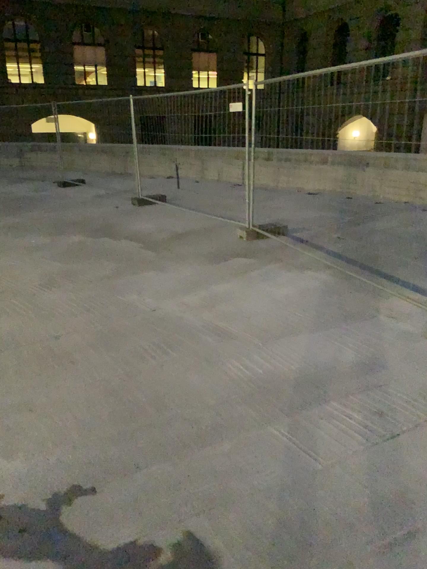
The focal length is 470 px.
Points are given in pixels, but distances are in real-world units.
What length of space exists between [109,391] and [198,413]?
1.90 feet

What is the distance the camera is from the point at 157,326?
12.1 ft

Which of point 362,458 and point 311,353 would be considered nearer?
point 362,458

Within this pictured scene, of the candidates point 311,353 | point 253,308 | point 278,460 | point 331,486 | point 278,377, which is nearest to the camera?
point 331,486

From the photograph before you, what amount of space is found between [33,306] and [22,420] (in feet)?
5.74

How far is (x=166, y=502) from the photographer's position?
1950mm

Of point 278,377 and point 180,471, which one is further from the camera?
point 278,377

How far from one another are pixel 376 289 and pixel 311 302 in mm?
743

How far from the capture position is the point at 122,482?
2.06m

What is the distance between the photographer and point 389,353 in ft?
10.6

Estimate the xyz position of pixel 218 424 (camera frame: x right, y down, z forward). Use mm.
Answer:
(28, 764, 2467)

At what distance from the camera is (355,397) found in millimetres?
2695

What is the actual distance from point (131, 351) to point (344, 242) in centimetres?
244

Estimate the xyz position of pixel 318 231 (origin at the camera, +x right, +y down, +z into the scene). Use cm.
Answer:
(109, -49, 489)

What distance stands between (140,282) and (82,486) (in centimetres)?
281

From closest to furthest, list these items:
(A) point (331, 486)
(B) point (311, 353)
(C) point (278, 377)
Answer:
(A) point (331, 486) → (C) point (278, 377) → (B) point (311, 353)

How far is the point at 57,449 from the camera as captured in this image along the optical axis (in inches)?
89.6

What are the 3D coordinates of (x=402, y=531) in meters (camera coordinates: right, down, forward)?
(0.73, 0.97, 1.81)

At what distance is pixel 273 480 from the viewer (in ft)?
6.80

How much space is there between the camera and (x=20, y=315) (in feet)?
12.8

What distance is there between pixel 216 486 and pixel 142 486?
32 centimetres

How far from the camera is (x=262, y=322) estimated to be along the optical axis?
3754 mm
